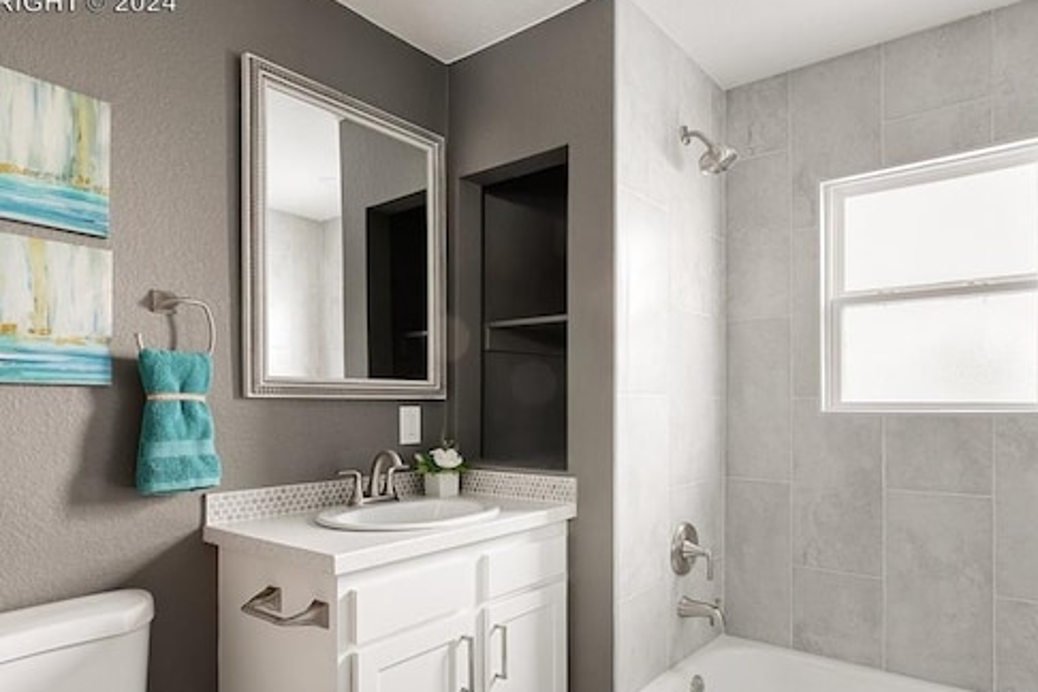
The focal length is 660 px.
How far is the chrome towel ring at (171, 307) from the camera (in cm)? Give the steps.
Endpoints: (135, 333), (217, 333)
Real size ≈ 20.4 cm
Size in pixels = 217 − 135 = 82 px
Distance = focal length × real size ÷ size in pixels = 660 × 20.4 ÷ 82 = 164.2 cm
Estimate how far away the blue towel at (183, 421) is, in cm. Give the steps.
Endpoints: (178, 350), (178, 493)
Real size ≈ 34.0 cm
Size in pixels = 493 − 350 = 143 px
Distance = focal length × real size ÷ size in pixels = 660 × 34.0 ÷ 143 = 156.9 cm
